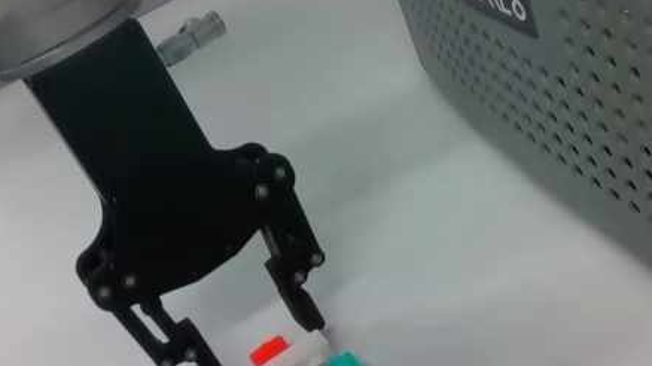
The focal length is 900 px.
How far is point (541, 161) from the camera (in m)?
0.378
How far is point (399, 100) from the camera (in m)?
0.498
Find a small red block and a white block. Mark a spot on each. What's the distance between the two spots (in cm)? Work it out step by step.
Small red block: at (276, 347), depth ≈ 36.5 cm
White block: at (305, 356), depth ≈ 35.3 cm
Difference across the image ≈ 1.2 cm
Depth difference = 36.5 − 35.3 = 1.2 cm
Straight-line distance = √(difference across the image² + depth difference²) = √(1.2² + 1.2²) = 1.7 cm
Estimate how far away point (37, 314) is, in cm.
47.0
